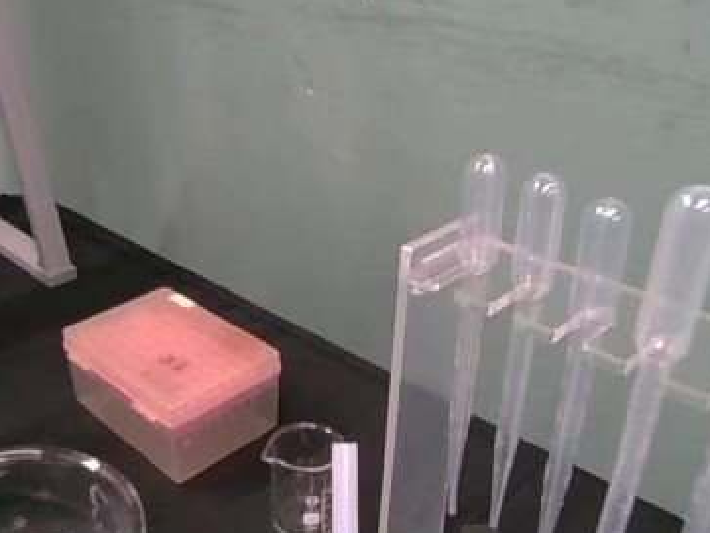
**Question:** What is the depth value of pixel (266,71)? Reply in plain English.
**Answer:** Maybe 901 millimeters.

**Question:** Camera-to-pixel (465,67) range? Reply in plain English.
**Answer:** 727 millimeters, roughly.

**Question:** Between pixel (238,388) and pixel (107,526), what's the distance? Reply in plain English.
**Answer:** Just about 167 millimeters.

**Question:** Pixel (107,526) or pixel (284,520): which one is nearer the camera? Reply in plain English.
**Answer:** It looks like pixel (107,526) is nearer.

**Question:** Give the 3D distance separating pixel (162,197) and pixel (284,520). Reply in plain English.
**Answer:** Approximately 821 millimeters.

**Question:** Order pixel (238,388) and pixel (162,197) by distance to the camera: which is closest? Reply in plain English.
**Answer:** Pixel (238,388) sits closer.

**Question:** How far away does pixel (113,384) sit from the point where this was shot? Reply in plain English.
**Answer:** I'd say 432 millimeters.

